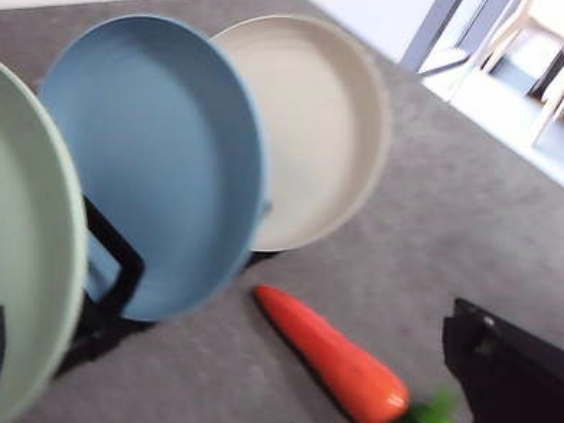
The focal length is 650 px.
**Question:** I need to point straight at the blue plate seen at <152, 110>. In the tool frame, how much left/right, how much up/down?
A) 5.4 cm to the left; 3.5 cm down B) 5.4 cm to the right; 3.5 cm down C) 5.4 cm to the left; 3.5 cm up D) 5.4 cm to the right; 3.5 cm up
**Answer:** A

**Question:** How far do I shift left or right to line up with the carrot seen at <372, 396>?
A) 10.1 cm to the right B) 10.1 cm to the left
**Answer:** A

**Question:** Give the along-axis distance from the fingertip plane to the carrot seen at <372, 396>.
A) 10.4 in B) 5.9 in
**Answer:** A

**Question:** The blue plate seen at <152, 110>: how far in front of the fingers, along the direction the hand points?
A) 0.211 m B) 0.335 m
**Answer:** B

